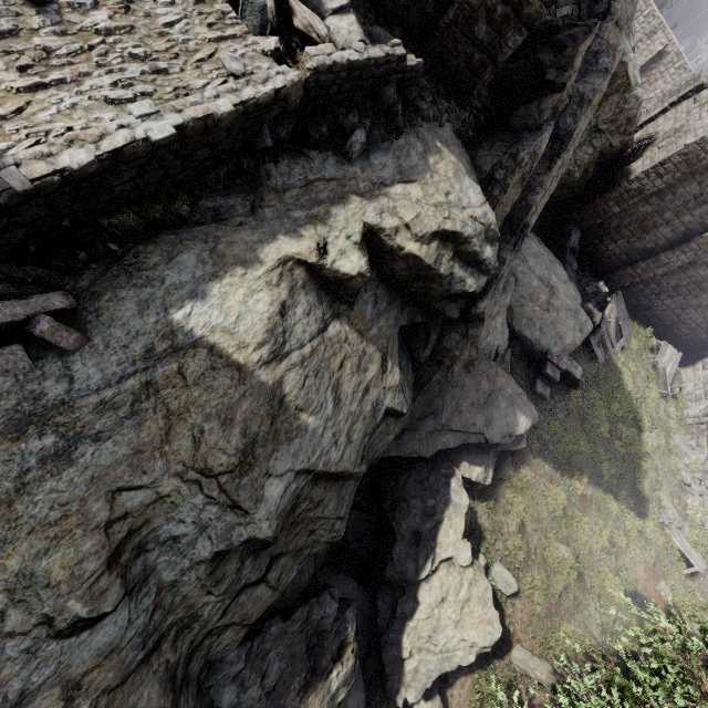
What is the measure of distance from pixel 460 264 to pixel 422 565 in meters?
7.04

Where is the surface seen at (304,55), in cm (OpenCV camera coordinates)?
(-59, -357, 423)

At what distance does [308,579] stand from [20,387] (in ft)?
15.4

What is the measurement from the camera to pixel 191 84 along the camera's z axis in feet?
11.9

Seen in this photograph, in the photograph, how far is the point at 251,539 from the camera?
3.79 meters

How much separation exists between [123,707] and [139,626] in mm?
651

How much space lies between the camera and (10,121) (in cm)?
281

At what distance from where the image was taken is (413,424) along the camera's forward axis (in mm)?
9211

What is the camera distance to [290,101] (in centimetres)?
425

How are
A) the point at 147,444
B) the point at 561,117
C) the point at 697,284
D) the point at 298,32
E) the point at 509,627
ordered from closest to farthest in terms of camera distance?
the point at 147,444, the point at 298,32, the point at 561,117, the point at 509,627, the point at 697,284

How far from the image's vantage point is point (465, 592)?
852 centimetres

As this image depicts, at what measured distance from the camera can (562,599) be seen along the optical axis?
12.7 metres

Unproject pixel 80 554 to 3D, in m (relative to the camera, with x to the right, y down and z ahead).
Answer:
(-2.18, 1.60, 2.82)

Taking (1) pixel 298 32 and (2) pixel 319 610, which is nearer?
(1) pixel 298 32

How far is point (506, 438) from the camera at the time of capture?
38.9 feet

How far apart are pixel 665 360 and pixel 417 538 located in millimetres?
23309

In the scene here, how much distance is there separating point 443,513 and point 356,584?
2767 millimetres

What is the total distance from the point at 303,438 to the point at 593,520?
1623cm

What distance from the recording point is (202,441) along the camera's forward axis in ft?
11.5

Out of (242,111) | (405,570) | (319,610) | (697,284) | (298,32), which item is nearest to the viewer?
(242,111)

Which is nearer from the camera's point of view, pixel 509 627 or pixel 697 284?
pixel 509 627

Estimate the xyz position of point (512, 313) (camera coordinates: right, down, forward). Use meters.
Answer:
(7.08, -1.80, 15.80)
